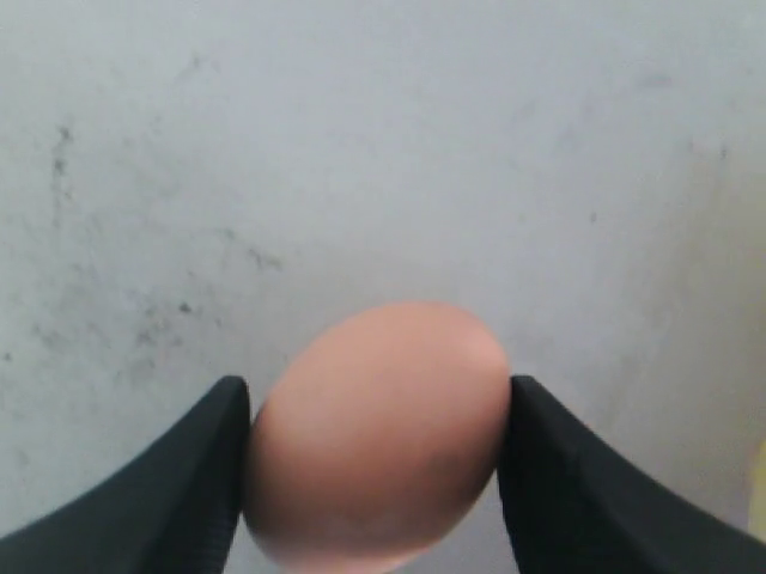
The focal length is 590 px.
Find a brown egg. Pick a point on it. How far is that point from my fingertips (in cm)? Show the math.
Where the fingertips would meet: pixel (378, 419), depth: about 12.0 cm
Brown egg: pixel (378, 431), depth: about 9.0 cm
Forward = object depth - fingertip depth = 9.0 - 12.0 = -3.0 cm
Right of the fingertips: about 0.0 cm
Down from the fingertips: about -0.6 cm
Distance = sqrt(forward^2 + right^2 + down^2) = sqrt((-3.0)^2 + 0.0^2 + (-0.6)^2) = 3.1 cm
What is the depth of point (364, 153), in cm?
15.1
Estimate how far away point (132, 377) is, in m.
0.144
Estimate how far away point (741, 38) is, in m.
0.160
